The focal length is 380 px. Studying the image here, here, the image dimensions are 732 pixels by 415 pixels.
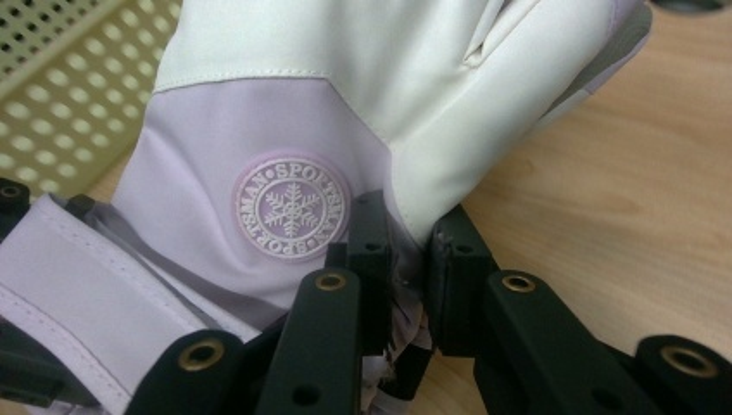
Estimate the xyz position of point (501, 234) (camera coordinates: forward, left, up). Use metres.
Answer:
(0.188, -0.068, -0.014)

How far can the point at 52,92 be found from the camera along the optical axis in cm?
23.5

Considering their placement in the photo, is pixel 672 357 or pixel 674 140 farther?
pixel 674 140

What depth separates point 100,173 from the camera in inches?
11.02

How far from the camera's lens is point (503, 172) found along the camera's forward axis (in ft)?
0.670

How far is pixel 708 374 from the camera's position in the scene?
5.0 cm

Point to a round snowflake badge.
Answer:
[290,208]

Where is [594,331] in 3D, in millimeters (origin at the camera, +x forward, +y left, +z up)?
(158, -97, -52)

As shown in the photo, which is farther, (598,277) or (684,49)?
(684,49)

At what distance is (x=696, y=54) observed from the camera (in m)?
0.212

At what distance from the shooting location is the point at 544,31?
0.225 ft

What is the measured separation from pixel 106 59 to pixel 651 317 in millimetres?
340

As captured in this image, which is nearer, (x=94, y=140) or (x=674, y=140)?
(x=674, y=140)

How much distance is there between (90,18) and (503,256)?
0.925 ft

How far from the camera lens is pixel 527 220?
7.40 inches

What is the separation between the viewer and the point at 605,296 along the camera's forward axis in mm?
163

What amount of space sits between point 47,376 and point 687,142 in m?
0.267

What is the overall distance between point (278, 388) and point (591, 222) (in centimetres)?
17.9
